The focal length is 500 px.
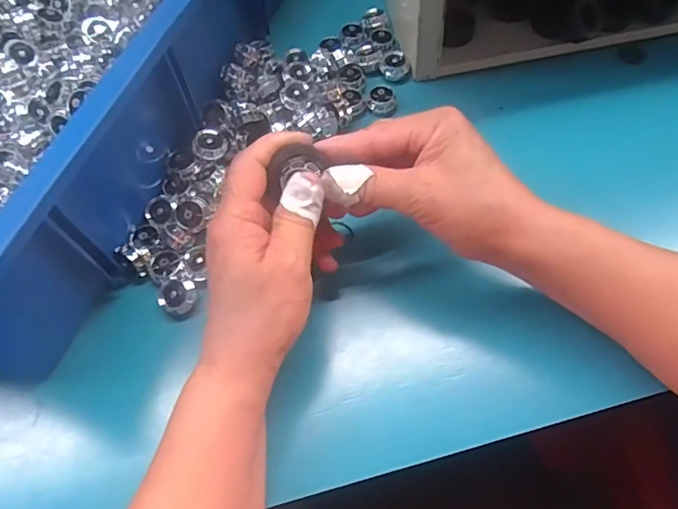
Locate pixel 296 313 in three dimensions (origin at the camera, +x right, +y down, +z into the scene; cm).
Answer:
(-2.2, 3.0, 26.0)

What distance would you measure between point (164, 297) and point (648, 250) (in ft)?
0.950

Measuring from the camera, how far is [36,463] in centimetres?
30.4

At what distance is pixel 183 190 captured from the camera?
37.5 cm

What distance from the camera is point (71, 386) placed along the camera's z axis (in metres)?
0.325

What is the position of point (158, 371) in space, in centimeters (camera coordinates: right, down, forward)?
(-12.1, 7.9, 34.1)

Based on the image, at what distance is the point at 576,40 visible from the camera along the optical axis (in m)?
0.427

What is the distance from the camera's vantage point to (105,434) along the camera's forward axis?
32.4cm

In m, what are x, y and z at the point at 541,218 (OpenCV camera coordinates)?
(0.107, -0.019, 0.258)

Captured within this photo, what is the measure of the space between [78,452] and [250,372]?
0.475ft

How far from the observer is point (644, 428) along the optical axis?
1.680 feet

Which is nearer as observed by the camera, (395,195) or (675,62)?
(395,195)

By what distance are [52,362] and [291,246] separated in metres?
0.186

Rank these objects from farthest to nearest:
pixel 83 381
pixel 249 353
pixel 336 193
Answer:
pixel 83 381, pixel 336 193, pixel 249 353

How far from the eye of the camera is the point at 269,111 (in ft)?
1.331

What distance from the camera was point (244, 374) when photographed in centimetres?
25.4

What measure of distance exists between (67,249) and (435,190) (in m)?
0.208

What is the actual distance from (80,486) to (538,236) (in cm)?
30.6

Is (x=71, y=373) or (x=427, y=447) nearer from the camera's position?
(x=427, y=447)

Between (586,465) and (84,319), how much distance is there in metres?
0.550

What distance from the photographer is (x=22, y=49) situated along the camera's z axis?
0.433 meters

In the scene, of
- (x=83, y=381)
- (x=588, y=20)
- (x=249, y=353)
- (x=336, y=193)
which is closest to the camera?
(x=249, y=353)

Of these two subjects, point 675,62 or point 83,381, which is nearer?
point 83,381
